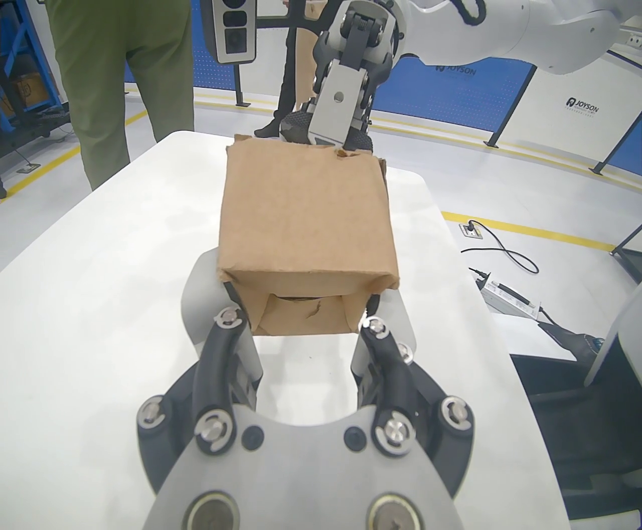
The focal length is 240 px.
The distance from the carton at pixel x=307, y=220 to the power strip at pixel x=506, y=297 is 1316 millimeters.
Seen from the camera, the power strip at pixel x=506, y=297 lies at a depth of 1046 millimeters.
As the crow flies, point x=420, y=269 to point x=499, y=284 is 1053 millimeters.
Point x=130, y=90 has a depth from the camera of 2702 millimeters.
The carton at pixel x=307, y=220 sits 100 millimeters from the camera.
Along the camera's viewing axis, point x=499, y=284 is 1089 millimeters out.
